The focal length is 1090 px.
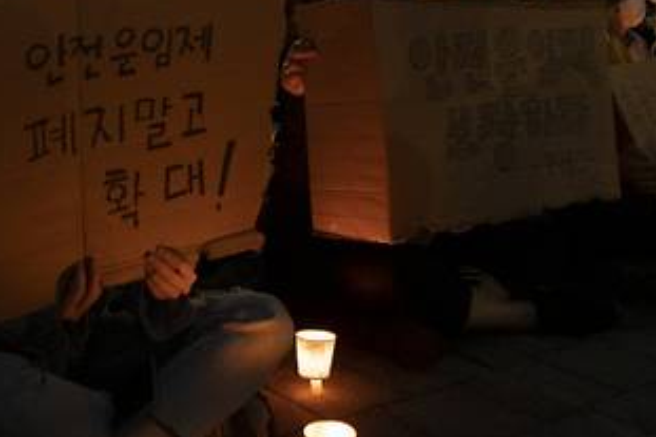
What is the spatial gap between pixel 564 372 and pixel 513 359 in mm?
209

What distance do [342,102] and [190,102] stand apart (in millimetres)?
910

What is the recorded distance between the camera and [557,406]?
3612 millimetres

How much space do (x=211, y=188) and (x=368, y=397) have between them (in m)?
1.13

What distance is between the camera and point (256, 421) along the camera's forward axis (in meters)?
3.15

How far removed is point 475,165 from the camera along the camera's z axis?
12.5ft

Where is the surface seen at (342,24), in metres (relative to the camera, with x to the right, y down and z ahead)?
(0.05, -0.63, 3.50)

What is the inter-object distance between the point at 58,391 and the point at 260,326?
592 millimetres

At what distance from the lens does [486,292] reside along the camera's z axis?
14.2ft

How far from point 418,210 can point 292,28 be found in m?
0.75

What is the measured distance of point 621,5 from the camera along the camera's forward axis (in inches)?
201

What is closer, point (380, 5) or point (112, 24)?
point (112, 24)

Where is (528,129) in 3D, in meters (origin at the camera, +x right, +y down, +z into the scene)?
(0.74, -0.33, 4.00)

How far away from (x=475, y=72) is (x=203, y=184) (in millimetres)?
1343

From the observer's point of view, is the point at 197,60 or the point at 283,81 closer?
the point at 197,60

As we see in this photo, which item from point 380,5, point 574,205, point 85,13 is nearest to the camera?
point 85,13

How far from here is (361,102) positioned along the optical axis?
354 cm

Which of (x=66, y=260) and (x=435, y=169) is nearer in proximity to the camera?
(x=66, y=260)

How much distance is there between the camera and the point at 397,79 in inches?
139

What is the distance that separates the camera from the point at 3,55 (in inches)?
94.5

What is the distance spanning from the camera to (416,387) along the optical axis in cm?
378

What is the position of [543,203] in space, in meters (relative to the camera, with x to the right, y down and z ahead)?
(0.80, -0.06, 4.06)

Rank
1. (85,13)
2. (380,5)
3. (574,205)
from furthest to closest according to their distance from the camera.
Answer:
1. (574,205)
2. (380,5)
3. (85,13)
